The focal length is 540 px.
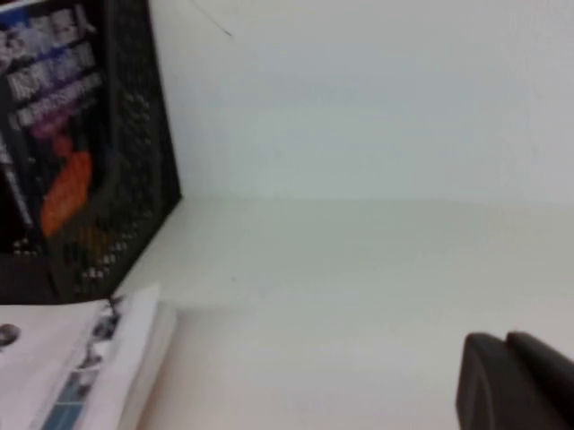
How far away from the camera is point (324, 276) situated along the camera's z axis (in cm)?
52.4

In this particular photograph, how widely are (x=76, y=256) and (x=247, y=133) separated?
0.26 meters

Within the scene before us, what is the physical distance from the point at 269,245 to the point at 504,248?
0.24 meters

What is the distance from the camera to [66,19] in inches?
17.49

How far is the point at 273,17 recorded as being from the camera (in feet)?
1.85

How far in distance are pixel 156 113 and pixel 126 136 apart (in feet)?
0.26

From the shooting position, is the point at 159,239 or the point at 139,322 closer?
the point at 139,322

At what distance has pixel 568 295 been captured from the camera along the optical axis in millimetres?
479

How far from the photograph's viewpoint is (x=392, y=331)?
0.45 meters

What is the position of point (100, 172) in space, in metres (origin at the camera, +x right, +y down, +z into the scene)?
(-0.169, -0.050, 0.498)

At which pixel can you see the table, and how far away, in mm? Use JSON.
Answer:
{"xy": [359, 268], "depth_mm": 532}

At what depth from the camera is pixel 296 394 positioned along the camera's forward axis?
0.40 metres

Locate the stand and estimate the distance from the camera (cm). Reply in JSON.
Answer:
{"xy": [135, 179], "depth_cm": 56.5}

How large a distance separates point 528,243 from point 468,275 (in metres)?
0.09

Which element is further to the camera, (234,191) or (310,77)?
(234,191)

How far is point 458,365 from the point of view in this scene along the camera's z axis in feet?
1.36

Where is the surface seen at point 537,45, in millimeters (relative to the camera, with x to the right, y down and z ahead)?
(246, -177, 535)

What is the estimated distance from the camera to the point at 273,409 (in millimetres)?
390
